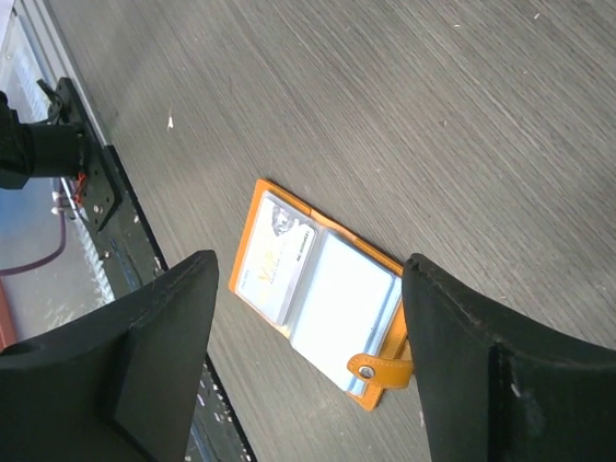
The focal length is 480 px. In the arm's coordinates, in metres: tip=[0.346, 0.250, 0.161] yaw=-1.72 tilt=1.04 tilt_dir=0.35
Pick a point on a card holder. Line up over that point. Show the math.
Card holder: pixel (313, 276)
Spot straight below the gripper: (477, 234)
Offset right in the picture ~ -0.115 m
Offset up in the picture ~ -0.035 m
Picture right, in the arm's axes = (cos(yaw), sin(yaw)) = (cos(-1.72), sin(-1.72)) = (-0.149, -0.989)
Picture up, in the arm's axes = (-sin(yaw), cos(yaw)) = (0.989, -0.149)
Move = offset right * picture right + offset up * picture up = -0.115 * (-0.149, -0.989) + (-0.035) * (0.989, -0.149) = (-0.017, 0.119) m
New position = tip + move = (0.346, 0.250) + (-0.017, 0.119) = (0.329, 0.369) m
Distance to move = sqrt((-0.017)**2 + 0.119**2) = 0.120 m
Lined up before moving (within 0.02 m)? 0.120 >= 0.02, so no
